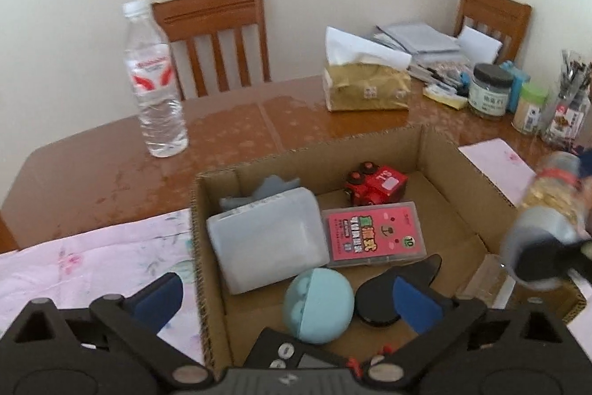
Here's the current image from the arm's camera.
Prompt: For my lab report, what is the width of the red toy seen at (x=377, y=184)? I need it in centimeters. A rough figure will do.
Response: 6 centimeters

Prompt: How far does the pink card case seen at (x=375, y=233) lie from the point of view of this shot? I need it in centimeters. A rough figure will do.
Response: 28 centimeters

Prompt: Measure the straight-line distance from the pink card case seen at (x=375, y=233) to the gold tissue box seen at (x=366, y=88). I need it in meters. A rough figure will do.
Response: 0.27 meters

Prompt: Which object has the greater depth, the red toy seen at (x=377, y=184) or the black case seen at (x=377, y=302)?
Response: The red toy

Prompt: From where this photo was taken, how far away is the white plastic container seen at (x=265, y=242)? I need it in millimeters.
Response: 245 millimeters

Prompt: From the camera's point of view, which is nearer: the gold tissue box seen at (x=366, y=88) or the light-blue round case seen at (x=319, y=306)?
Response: The light-blue round case

